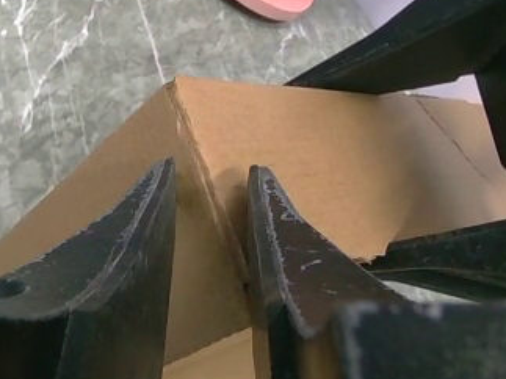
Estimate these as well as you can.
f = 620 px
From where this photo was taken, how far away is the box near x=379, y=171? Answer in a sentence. The depth at the box is 7.8 inches.
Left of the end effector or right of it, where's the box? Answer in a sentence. To line up with the box, the gripper must shift right.
